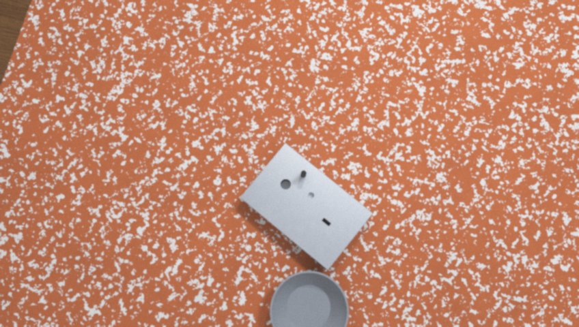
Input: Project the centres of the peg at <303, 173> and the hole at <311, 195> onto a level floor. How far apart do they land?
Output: 2.4 centimeters
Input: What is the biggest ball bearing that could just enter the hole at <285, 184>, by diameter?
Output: 1.2 centimeters
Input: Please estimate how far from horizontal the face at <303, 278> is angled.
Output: 53 deg
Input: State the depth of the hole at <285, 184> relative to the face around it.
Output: 2.1 centimeters
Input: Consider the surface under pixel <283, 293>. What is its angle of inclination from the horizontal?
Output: 52 deg
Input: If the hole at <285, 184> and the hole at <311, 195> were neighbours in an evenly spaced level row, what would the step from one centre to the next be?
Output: 3.0 centimeters
